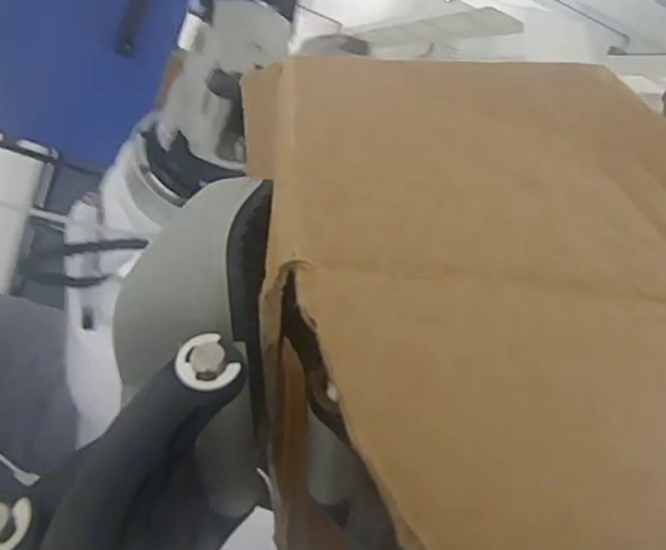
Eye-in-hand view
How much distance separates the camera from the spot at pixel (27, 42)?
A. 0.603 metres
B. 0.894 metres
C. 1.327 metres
A
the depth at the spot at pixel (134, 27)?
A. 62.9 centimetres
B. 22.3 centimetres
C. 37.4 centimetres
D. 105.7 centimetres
A
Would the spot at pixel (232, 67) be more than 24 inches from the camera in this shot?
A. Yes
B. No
B
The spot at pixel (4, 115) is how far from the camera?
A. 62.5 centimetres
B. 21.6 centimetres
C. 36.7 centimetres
A
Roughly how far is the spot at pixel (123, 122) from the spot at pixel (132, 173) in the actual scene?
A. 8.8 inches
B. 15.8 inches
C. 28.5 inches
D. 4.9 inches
B
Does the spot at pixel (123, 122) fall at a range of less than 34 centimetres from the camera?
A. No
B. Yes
A
